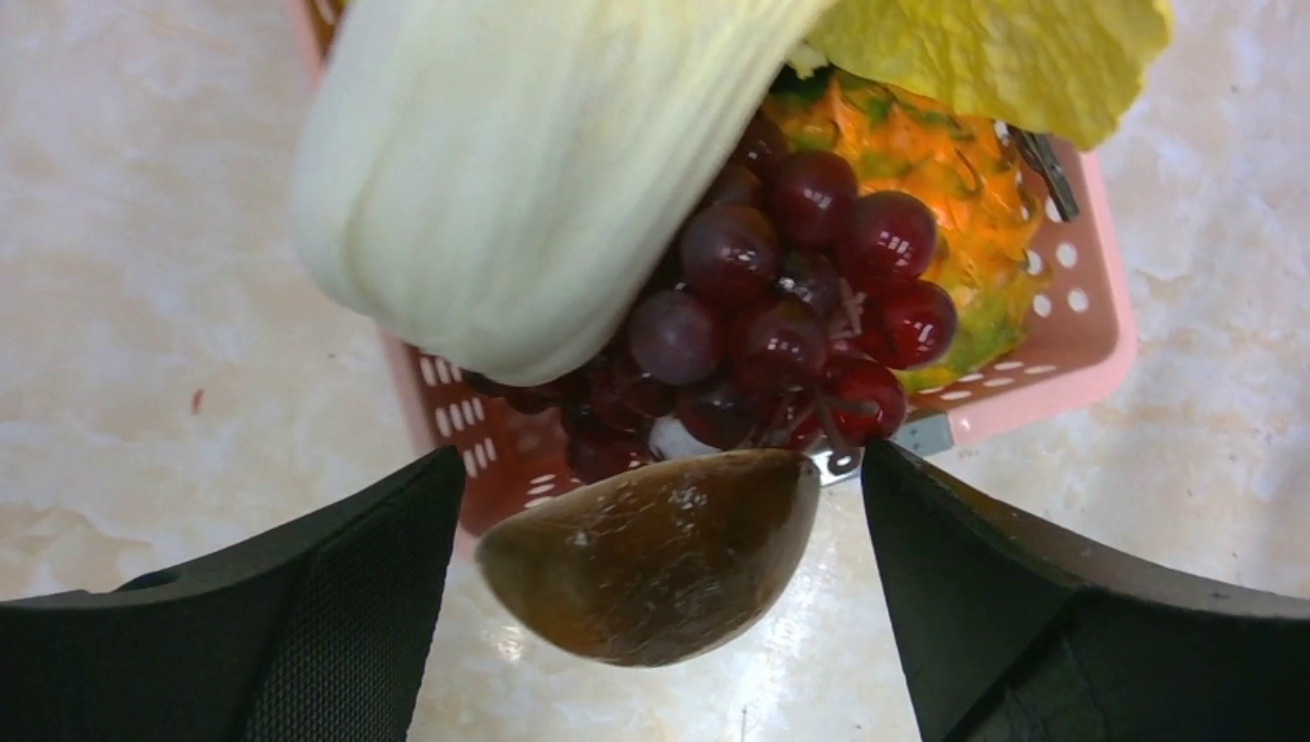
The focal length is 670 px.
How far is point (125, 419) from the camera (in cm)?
24.3
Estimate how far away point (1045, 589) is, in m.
0.077
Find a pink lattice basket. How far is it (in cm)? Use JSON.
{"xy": [1082, 348], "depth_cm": 20.5}
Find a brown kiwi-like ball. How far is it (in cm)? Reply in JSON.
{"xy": [657, 565], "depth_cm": 12.4}
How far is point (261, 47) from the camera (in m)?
0.246
